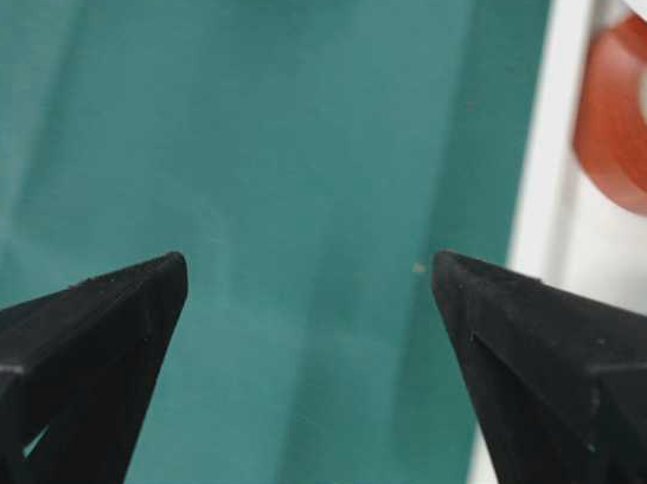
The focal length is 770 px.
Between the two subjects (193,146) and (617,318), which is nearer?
(617,318)

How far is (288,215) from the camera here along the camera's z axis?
248mm

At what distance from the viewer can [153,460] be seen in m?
0.228

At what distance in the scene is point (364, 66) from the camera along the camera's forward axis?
26.1cm

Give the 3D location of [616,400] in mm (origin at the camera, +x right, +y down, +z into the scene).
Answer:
(31, 17, 81)

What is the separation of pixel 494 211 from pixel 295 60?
0.085m

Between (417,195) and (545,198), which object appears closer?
(545,198)

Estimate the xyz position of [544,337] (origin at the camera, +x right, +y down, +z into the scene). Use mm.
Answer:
(29, 12, 100)

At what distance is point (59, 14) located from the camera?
235mm

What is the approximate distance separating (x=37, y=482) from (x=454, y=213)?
0.179m

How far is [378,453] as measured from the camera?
24.8cm

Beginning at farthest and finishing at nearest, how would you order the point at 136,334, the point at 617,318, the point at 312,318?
the point at 312,318
the point at 136,334
the point at 617,318

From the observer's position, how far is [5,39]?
0.229 m

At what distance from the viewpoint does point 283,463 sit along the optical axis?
23.9cm

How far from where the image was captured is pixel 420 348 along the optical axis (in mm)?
256

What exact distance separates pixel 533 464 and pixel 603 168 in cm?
17.1

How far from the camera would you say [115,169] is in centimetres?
23.5

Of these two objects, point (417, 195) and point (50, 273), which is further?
point (417, 195)

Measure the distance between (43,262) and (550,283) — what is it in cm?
16.7

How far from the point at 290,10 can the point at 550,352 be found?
7.34 inches

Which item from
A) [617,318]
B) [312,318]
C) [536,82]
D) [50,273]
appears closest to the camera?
[617,318]

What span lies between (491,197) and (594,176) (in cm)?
3.7

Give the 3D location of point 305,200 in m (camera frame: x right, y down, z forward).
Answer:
(-0.006, -0.013, 0.250)
